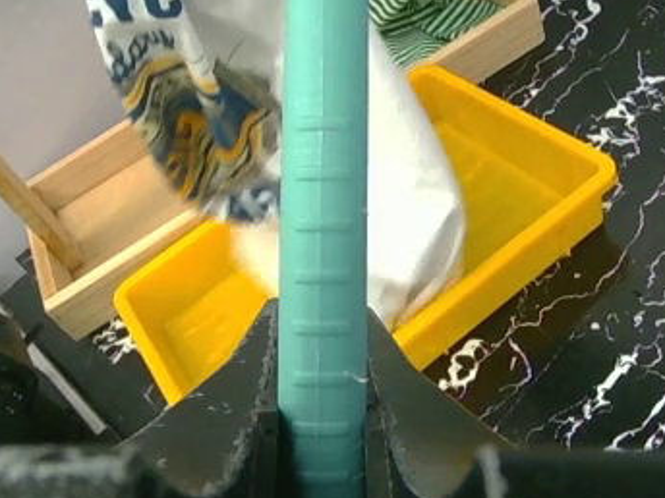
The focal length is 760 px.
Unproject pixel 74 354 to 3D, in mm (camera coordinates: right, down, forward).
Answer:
(-252, 103, 742)

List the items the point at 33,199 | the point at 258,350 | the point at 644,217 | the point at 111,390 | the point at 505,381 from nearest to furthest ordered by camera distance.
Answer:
the point at 258,350, the point at 505,381, the point at 644,217, the point at 111,390, the point at 33,199

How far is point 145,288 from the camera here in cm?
68.0

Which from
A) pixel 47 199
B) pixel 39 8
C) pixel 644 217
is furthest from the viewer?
pixel 47 199

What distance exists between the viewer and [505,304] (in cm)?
59.2

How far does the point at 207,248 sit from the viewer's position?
27.26 inches

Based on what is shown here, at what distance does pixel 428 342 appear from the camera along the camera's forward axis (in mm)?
552

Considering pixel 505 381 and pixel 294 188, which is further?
pixel 505 381

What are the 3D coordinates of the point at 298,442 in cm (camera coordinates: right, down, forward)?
(-0.4, 2.3, 9.1)

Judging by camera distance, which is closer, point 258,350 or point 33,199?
point 258,350

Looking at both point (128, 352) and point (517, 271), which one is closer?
point (517, 271)

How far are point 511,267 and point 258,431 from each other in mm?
485

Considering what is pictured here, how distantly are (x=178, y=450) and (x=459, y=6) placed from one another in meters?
0.801

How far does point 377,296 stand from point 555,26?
44.2cm

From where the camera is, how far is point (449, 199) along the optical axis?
48.7 cm

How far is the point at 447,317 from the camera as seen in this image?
543 millimetres

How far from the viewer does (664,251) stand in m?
0.571

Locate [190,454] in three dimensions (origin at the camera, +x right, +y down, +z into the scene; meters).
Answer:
(-0.015, 0.021, 0.078)

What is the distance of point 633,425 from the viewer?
1.628 feet

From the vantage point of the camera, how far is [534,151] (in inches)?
24.90

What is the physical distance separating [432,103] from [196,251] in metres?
0.270

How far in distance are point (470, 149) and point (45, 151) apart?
0.505m

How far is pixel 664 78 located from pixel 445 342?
339 millimetres
